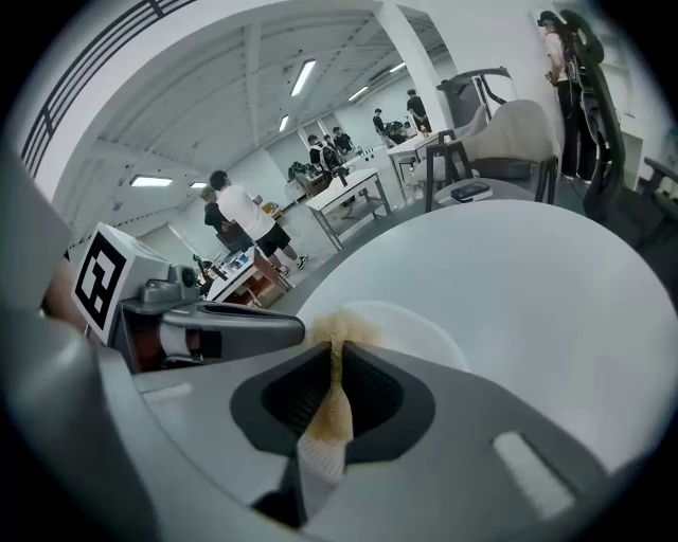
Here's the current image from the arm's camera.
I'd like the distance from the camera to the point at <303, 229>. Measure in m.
3.548 m
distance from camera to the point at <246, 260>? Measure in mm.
1266 mm
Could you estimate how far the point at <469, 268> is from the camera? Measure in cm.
15.4 cm
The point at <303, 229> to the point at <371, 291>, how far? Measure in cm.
355.3 cm
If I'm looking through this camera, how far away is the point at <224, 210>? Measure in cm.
163.0 cm
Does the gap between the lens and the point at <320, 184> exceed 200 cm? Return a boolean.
true
